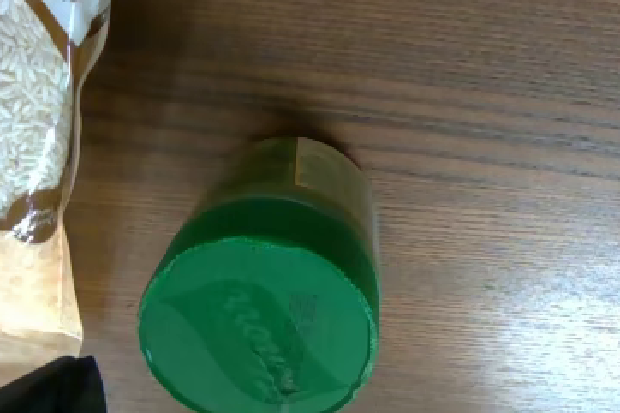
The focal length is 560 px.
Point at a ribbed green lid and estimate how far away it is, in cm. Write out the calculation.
Position in the image: (259, 305)
Edges: (141, 307), (376, 317)
Size in pixels = sqrt((376 - 141)^2 + (317 - 307)^2) = 235 px
Real size ≈ 6.2 cm
Distance from the camera = focal length * real size / size in pixels = 560 * 6.2 / 235 = 14.8 cm
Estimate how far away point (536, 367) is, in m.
0.259
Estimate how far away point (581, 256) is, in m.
0.235
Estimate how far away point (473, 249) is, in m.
0.233
